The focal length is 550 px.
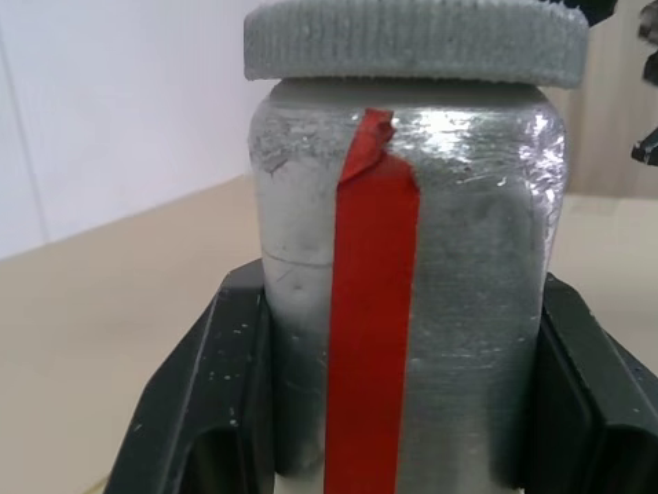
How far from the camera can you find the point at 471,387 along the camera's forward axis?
0.07 m

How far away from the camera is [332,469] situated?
0.07 m

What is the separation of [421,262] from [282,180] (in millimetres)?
19

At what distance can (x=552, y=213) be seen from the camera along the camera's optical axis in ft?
0.22

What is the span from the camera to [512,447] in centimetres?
7.2

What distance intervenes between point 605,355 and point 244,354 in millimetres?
43

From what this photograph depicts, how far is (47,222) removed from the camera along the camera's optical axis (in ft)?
2.03

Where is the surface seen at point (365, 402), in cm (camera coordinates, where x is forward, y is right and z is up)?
(6.7, 0.5, -1.9)

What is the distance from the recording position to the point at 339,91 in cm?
6.4

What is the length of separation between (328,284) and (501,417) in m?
0.03

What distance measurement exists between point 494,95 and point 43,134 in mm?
647

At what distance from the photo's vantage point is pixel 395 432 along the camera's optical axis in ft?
0.22

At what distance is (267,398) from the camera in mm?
70

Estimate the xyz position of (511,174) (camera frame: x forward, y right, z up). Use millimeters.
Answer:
(61, 21, 8)

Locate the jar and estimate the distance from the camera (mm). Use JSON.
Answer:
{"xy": [408, 322], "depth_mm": 64}
